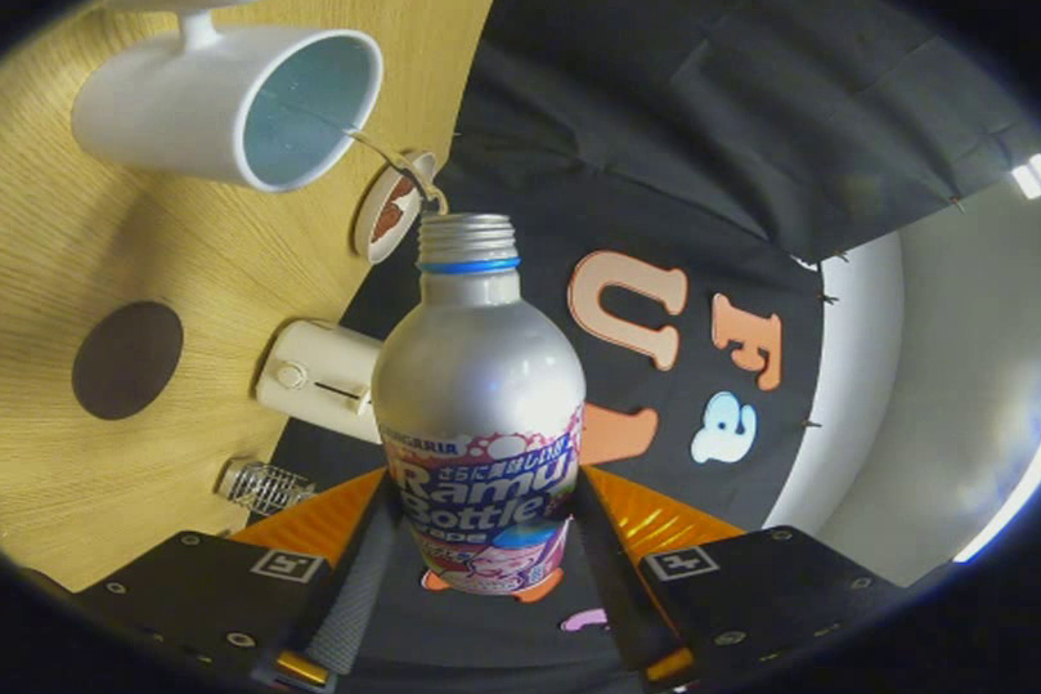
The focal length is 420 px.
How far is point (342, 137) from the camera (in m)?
0.150
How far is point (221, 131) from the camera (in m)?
0.083
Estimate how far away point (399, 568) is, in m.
0.687
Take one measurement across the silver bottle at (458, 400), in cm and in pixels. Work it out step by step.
Real span: about 5.9 cm
Edge pixels: (372, 393), (582, 412)
Span in the image = sqrt((582 - 372)^2 + (412 - 393)^2) = 211 px
